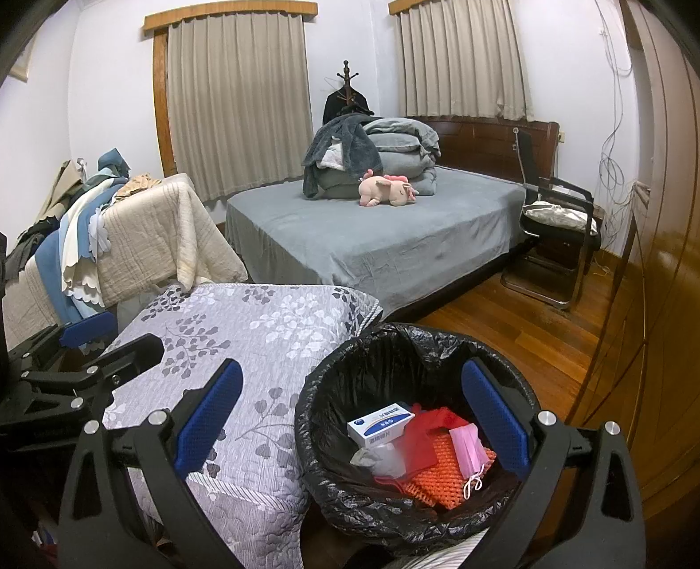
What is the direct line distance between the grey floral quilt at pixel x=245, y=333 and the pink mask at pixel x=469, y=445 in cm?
44.7

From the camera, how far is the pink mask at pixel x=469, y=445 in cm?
29.8

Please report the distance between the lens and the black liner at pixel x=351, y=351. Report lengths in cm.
40.9

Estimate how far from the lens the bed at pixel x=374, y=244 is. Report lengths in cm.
95.8

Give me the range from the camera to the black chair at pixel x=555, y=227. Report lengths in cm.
106.5

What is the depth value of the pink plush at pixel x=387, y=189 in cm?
131.5

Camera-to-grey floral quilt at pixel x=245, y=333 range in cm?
51.3

